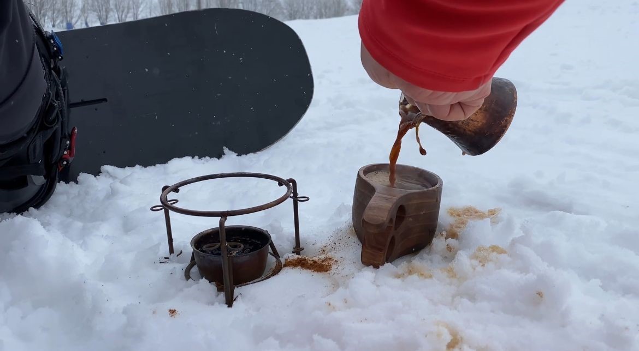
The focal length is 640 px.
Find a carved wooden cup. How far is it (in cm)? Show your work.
Position in the image: (394, 212)
Endpoints: (372, 265), (413, 167)
Span in pixels = √((413 - 372)² + (265 - 167)²) = 106 px
Real span ≈ 10.4 cm
Distance = focal length × real span / span in pixels = 640 × 10.4 / 106 = 62.8 cm
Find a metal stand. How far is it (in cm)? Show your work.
Position in the image: (222, 221)
Endpoints: (151, 209), (299, 223)
Span in pixels = √((299 - 151)² + (223 - 209)²) = 149 px
Real span ≈ 13.8 cm
Distance = focal length × real span / span in pixels = 640 × 13.8 / 149 = 59.3 cm
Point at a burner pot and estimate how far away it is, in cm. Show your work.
Position in the image: (237, 258)
Endpoints: (194, 255), (267, 250)
Span in pixels = √((267 - 194)² + (255 - 250)²) = 73 px
Real span ≈ 7.2 cm
Distance = focal length × real span / span in pixels = 640 × 7.2 / 73 = 63.1 cm
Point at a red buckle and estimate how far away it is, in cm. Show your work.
Position in the image: (68, 151)
Endpoints: (61, 170), (76, 128)
Span in pixels = √((76 - 61)² + (170 - 128)²) = 45 px
Real span ≈ 5.2 cm
Distance = focal length × real span / span in pixels = 640 × 5.2 / 45 = 74.0 cm
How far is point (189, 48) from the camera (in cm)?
99.2
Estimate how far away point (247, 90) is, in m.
1.025
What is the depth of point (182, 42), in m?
0.987
